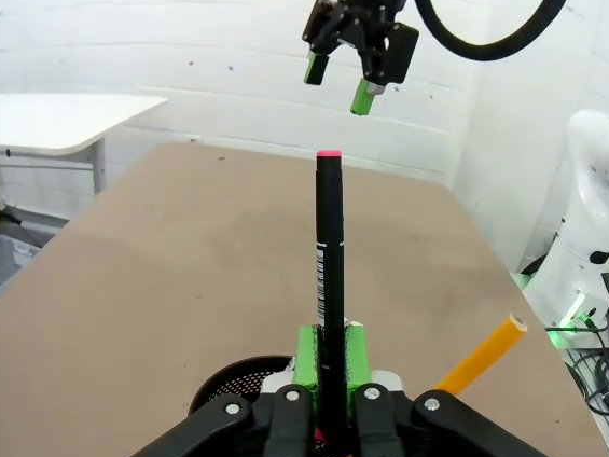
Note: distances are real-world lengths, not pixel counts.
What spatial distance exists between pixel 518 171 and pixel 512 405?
164.9cm

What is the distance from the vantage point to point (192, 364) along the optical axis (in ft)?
0.952

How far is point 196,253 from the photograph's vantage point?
16.87 inches

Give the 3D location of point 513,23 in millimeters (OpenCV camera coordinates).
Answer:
(873, -883, 1326)

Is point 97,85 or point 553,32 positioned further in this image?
point 97,85

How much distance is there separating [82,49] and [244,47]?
2.631 ft

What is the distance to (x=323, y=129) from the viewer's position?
1648 mm

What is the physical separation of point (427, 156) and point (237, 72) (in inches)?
35.66

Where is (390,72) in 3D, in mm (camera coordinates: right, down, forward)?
(80, -148, 344)

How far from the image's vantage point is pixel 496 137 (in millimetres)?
1580

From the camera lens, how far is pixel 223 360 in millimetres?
300

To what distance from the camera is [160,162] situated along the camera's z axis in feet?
2.148

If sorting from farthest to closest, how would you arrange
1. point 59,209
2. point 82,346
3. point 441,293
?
point 59,209, point 441,293, point 82,346

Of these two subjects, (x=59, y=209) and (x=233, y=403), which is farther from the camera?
(x=59, y=209)

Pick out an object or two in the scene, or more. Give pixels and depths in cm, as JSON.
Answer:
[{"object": "pen holder", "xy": [229, 382], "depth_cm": 17.4}, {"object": "black pen", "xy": [330, 260], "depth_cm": 13.3}, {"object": "orange pencil", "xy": [482, 355], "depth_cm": 10.9}]

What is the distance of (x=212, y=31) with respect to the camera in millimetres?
1463

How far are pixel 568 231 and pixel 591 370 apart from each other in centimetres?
25.2

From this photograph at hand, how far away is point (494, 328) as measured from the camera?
1.260 feet
